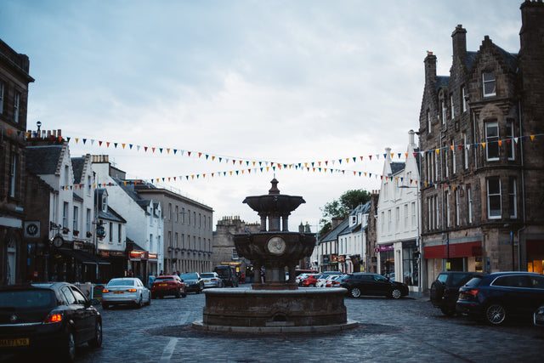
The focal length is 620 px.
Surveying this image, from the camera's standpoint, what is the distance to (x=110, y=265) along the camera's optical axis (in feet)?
174

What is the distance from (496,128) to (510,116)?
3.18 ft

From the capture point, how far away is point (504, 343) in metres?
13.5

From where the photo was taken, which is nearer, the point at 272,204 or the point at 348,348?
the point at 348,348

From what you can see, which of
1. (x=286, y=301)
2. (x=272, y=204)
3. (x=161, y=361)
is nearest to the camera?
(x=161, y=361)

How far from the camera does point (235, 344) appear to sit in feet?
45.2

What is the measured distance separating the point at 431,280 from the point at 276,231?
29.3 meters

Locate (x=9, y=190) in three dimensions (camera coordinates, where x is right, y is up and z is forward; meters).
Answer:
(-12.57, -0.45, 29.91)

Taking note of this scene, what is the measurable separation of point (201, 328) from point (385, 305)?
1540 centimetres

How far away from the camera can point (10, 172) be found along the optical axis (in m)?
30.2

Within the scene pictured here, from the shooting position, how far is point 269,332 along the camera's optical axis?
16172 millimetres

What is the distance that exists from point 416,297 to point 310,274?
15659 mm

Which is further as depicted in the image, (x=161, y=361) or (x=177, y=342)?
(x=177, y=342)

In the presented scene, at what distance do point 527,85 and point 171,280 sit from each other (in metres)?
24.7

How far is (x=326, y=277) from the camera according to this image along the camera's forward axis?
48969 mm

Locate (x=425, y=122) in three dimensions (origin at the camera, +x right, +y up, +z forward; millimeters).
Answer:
(11548, 4415, 46969)

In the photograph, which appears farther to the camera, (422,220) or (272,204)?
(422,220)

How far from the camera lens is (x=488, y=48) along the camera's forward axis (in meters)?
35.8

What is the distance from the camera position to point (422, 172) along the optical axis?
4706 centimetres

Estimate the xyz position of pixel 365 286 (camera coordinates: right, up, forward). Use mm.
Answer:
(5827, -6598, 39062)

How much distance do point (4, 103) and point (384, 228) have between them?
122 feet

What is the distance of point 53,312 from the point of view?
1072cm

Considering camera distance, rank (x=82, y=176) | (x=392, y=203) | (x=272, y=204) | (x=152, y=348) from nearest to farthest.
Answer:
(x=152, y=348)
(x=272, y=204)
(x=82, y=176)
(x=392, y=203)
